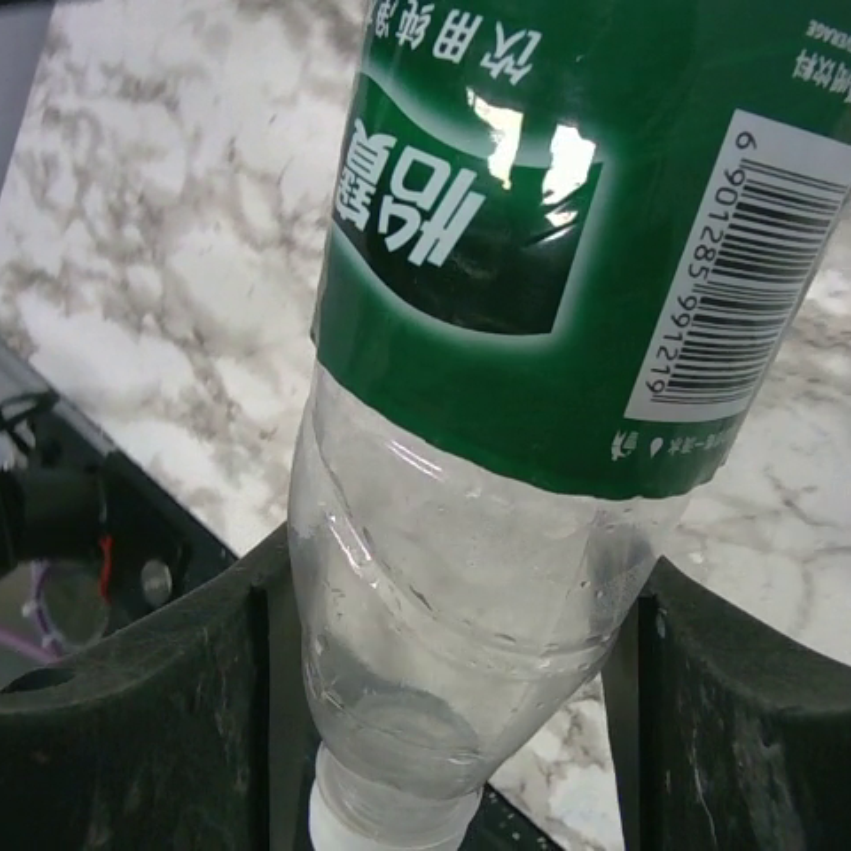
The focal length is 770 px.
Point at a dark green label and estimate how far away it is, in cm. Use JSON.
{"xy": [605, 151], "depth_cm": 6.8}
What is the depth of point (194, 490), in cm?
48.7
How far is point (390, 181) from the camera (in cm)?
7.6
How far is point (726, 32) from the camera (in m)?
0.064
